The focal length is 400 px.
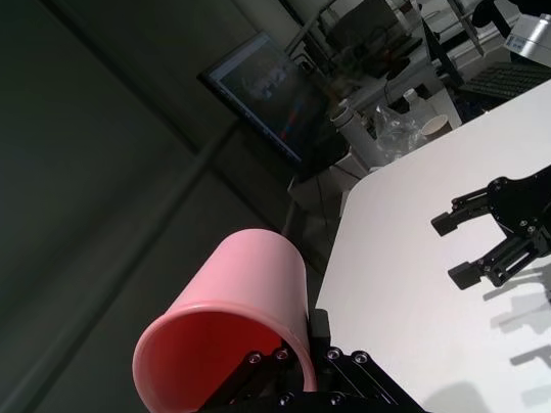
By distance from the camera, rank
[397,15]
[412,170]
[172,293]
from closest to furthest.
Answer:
[412,170] < [172,293] < [397,15]

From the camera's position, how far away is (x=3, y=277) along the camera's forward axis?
0.80m

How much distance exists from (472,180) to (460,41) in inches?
106.65

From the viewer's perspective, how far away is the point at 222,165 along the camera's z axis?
4.942 feet

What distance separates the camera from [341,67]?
2006 millimetres

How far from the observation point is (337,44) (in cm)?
233.3

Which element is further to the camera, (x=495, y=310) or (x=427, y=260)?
(x=427, y=260)

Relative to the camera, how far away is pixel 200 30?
191.8 centimetres

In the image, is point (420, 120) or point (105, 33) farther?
point (105, 33)

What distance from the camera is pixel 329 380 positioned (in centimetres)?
13.8

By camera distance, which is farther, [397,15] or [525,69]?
[397,15]

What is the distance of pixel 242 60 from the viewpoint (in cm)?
121.3

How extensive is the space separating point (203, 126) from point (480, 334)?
4.403ft

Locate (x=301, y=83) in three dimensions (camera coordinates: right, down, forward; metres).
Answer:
(0.100, -0.479, 1.557)

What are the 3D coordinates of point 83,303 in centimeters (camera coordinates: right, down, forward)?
(-32.1, 16.1, 67.1)

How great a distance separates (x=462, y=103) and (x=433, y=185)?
2.508 feet

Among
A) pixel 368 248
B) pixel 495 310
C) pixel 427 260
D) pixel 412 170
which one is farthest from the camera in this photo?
pixel 412 170

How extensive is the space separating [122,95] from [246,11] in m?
1.51

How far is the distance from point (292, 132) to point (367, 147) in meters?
0.23

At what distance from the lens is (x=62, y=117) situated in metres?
1.09

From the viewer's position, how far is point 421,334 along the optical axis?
446mm

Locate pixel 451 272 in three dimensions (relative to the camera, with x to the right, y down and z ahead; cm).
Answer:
(13.9, 5.2, 31.4)

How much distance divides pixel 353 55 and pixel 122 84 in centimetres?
117.4
